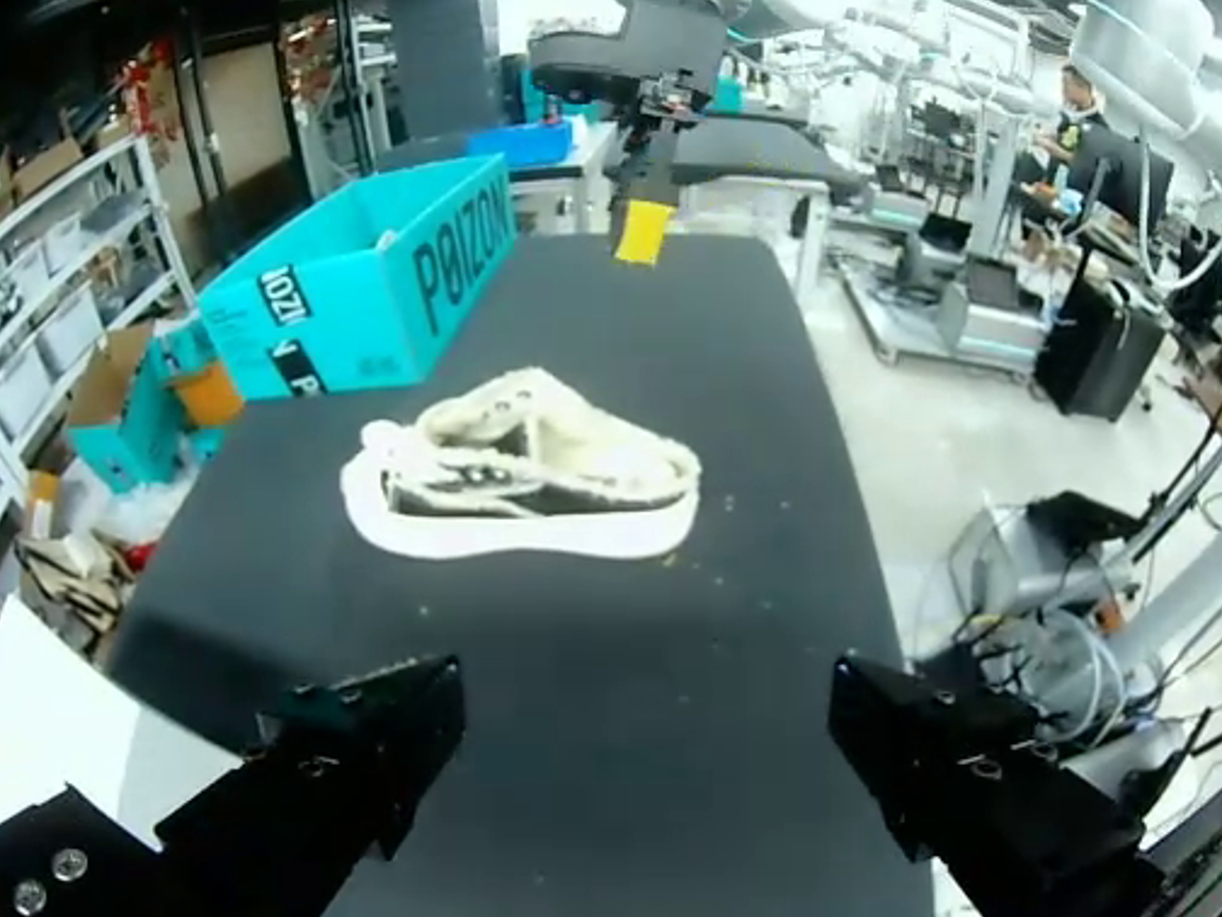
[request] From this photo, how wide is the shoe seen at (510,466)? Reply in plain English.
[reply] That'd be about 0.121 m.
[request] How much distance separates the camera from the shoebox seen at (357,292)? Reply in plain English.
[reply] Around 0.401 m.
